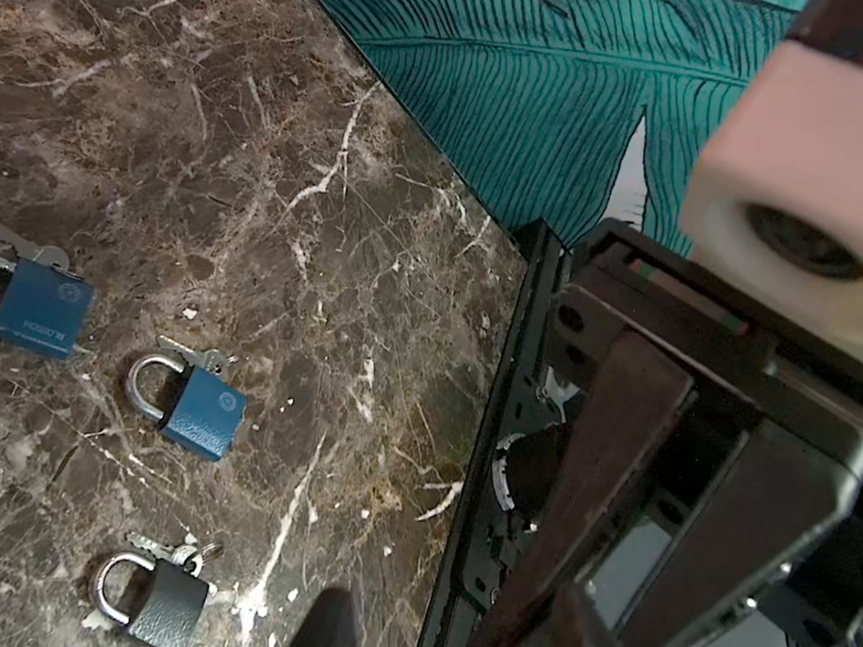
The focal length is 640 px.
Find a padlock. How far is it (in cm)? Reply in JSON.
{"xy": [164, 622], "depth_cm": 28.7}
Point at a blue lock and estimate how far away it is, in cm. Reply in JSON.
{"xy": [44, 305], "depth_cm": 30.1}
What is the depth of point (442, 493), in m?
0.459
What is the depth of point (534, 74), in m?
0.642
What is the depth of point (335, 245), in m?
0.480
